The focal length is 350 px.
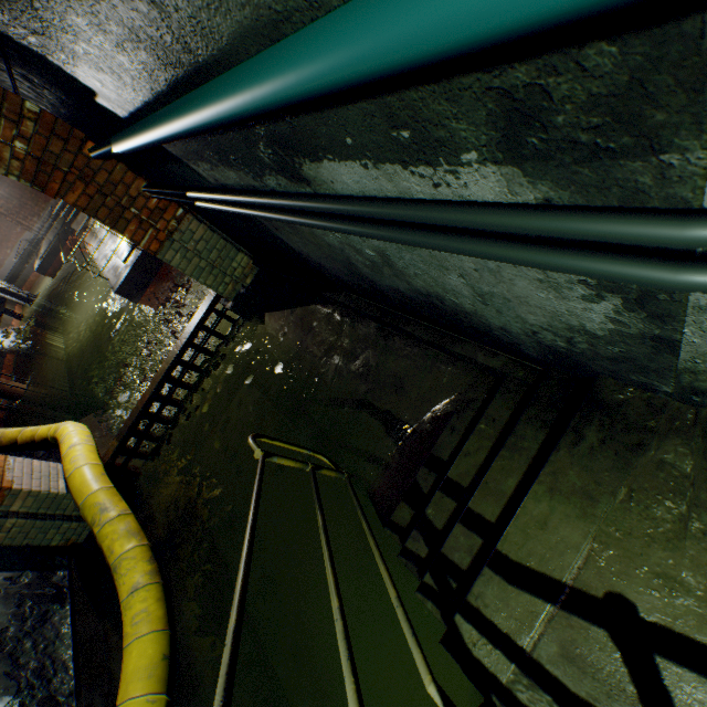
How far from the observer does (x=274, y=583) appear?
133 inches

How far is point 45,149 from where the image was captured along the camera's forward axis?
10.5ft

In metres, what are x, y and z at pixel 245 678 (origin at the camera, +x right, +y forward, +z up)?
(-0.92, 3.02, -2.78)

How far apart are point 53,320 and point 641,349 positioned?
44.9 m

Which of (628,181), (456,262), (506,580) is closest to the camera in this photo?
(628,181)

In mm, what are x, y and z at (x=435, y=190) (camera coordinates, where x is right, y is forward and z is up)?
(235, 1009, 465)

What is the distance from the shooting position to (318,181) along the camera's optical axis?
1403mm

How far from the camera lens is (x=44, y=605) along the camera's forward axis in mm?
3887

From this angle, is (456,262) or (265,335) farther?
(265,335)

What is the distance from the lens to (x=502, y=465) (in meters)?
1.86

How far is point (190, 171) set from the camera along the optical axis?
2449 millimetres

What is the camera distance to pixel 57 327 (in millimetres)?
33438

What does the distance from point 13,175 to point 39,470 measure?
3.59m

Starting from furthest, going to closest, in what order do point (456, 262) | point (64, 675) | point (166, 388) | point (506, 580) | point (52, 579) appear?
point (166, 388) → point (52, 579) → point (64, 675) → point (506, 580) → point (456, 262)

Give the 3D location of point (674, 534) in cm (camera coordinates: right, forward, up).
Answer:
(116, 128, -66)

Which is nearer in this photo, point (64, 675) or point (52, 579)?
point (64, 675)

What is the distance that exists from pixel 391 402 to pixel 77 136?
3.81 meters

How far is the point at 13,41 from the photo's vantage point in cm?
168

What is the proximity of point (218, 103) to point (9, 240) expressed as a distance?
162ft

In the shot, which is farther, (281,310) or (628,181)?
(281,310)

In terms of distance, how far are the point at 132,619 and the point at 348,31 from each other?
4745mm

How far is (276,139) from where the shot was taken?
1259mm

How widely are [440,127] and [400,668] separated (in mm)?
3214
